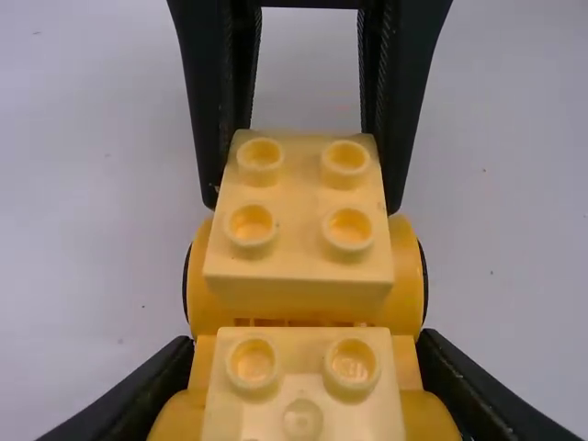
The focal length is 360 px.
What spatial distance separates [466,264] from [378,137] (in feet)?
0.220

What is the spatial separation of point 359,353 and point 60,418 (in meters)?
0.085

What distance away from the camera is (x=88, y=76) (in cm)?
20.4

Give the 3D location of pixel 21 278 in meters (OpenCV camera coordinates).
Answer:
(-0.096, 0.019, 0.121)

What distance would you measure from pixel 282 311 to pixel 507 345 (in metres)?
0.073

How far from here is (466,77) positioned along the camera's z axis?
195 millimetres

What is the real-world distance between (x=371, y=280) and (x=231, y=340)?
0.091 ft

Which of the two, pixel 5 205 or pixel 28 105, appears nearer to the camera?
pixel 5 205

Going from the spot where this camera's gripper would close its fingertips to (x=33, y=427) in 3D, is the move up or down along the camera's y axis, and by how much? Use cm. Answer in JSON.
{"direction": "down", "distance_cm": 1.9}

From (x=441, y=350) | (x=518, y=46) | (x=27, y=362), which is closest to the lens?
(x=441, y=350)

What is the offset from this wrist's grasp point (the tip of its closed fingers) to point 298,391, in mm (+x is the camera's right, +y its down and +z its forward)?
(-1, -6, -34)

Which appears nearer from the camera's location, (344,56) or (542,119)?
(542,119)

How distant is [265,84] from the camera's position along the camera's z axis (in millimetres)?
194

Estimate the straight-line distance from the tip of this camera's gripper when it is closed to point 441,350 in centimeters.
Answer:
3.5

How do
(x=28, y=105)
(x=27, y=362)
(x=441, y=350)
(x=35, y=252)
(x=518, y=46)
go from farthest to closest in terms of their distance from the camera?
1. (x=518, y=46)
2. (x=28, y=105)
3. (x=35, y=252)
4. (x=27, y=362)
5. (x=441, y=350)

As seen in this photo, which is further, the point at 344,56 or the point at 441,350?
the point at 344,56

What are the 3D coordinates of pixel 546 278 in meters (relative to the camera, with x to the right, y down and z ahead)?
(0.080, 0.018, 0.117)

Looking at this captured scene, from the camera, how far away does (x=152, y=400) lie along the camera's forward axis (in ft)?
0.204

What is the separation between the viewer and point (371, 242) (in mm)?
64

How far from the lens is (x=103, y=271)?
0.122 m

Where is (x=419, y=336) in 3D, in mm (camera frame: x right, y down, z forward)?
(28, 27, 87)

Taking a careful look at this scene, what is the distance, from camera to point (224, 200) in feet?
0.226

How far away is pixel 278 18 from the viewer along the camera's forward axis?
9.73 inches

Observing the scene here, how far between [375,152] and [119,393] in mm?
67

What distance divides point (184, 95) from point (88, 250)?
101 millimetres

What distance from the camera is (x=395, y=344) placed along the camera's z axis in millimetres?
79

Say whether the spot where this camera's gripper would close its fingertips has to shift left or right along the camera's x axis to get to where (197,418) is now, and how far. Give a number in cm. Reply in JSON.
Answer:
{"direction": "left", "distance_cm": 1.9}
